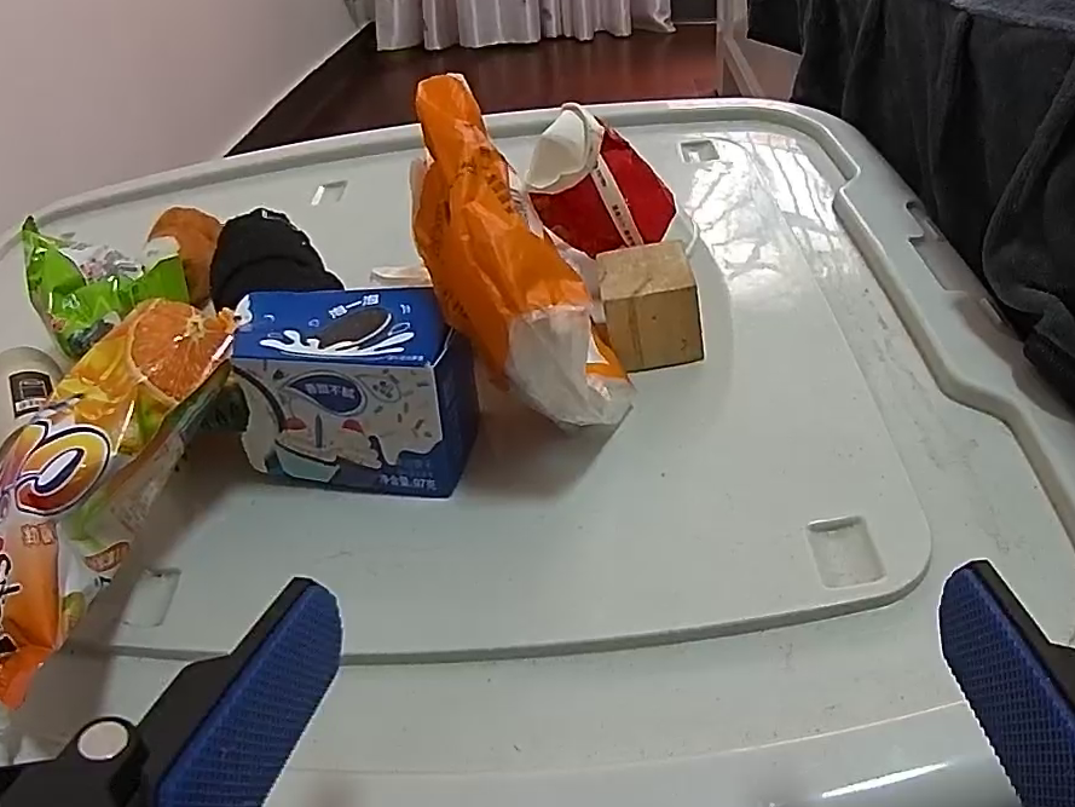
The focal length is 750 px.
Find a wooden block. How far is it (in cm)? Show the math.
Location: (653, 304)
Endpoints: (640, 245), (661, 368)
Span in pixels = √((661 − 640)² + (368 − 245)²) = 125 px
True span ≈ 4.9 cm
Distance = focal length × true span / span in pixels = 750 × 4.9 / 125 = 29.4 cm
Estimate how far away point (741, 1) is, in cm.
119.7
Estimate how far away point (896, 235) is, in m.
0.349
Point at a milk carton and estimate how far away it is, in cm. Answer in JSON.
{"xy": [359, 391], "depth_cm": 22.0}
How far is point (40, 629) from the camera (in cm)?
14.5
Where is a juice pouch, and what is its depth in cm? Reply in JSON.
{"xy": [65, 477], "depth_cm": 16.3}
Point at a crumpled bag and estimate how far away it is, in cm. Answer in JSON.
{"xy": [486, 264], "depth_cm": 21.1}
